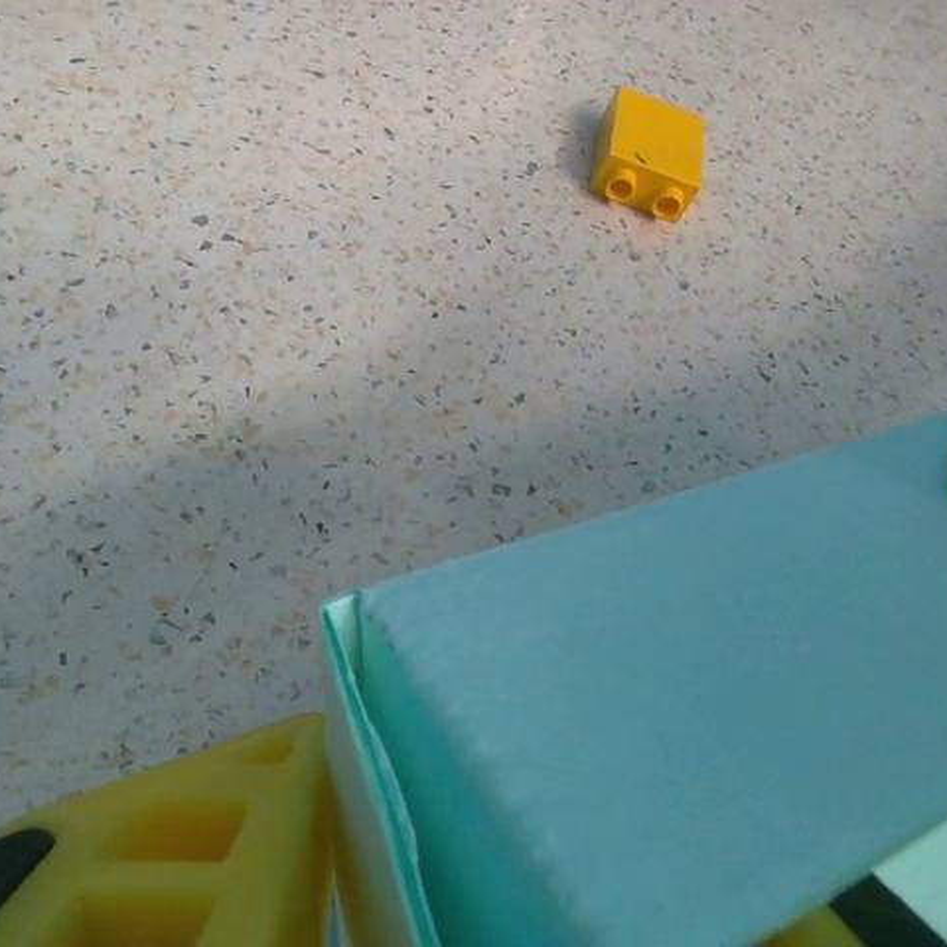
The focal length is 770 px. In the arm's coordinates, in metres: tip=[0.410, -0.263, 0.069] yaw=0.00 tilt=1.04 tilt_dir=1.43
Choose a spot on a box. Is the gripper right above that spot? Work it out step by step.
Box: at (697, 693)
Where the gripper would land: (410, 754)
Gap right in the image: about 0.014 m
Gap up in the image: about -0.002 m
Image right, in the arm's axes = (cos(yaw), sin(yaw)) = (cos(0.00), sin(0.00)) = (1.000, 0.000)
Image up, in the arm's axes = (-sin(yaw), cos(yaw)) = (0.000, 1.000)
Move = gap right * image right + gap up * image up = 0.014 * (1.000, 0.000) + (-0.002) * (0.000, 1.000) = (0.014, -0.002) m
Target = tip + move = (0.410, -0.263) + (0.014, -0.002) = (0.424, -0.265) m
Length of the move = sqrt(0.014^2 + (-0.002)^2) = 0.014 m
Lined up (within 0.02 m)? 0.014 < 0.02, so yes
